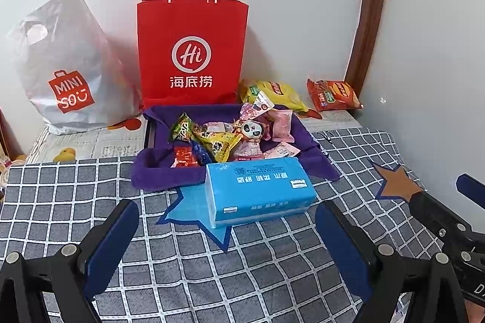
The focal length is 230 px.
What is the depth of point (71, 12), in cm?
29.1
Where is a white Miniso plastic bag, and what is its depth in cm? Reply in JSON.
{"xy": [68, 68], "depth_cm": 35.5}
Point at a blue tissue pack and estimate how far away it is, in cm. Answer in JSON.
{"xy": [250, 191], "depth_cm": 31.2}
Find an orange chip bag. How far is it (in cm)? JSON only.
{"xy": [329, 95], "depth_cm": 65.4}
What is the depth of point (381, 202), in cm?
36.9
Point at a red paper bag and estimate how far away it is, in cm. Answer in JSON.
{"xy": [190, 41], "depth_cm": 44.6}
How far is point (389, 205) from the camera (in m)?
0.36
